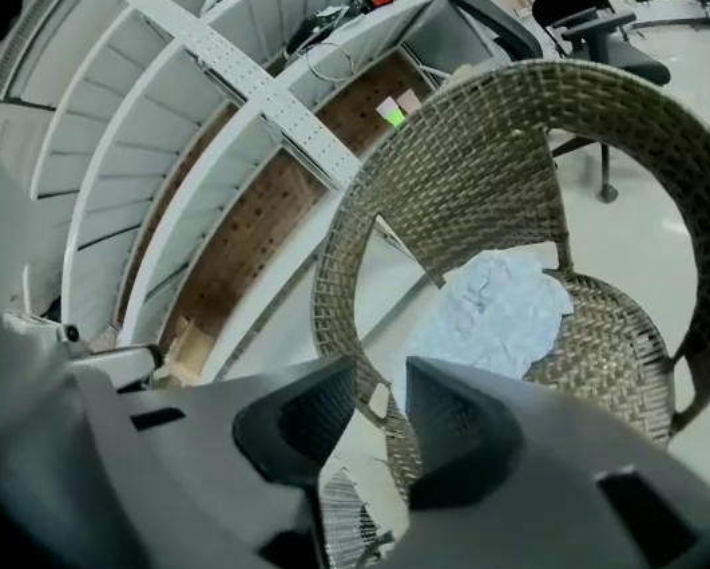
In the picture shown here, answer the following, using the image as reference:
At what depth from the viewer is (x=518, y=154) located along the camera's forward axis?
0.573ft

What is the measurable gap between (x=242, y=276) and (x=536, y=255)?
150.2cm

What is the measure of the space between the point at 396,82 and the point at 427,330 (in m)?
1.537

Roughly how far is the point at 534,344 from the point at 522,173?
0.757 ft

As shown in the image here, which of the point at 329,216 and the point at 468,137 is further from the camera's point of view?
the point at 329,216

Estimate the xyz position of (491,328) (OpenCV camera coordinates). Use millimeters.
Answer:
(186, 66, 242)

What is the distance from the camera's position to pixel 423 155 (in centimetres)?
25.2

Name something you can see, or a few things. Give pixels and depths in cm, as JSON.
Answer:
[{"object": "cloth", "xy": [500, 312], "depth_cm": 23.8}]

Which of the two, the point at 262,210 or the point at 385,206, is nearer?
the point at 385,206

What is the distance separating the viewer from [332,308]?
365 mm

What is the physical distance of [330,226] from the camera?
35.7 cm

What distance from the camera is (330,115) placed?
98.8 cm

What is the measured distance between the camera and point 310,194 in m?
1.189

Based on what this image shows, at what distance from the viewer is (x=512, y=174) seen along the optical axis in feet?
0.645

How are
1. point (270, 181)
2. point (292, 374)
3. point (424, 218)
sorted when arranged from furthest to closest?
1. point (270, 181)
2. point (424, 218)
3. point (292, 374)

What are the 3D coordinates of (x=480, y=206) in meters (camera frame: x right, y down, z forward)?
(0.189, -0.114, 0.254)

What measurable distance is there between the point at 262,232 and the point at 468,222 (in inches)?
48.87

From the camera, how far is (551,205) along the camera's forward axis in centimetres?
18.7
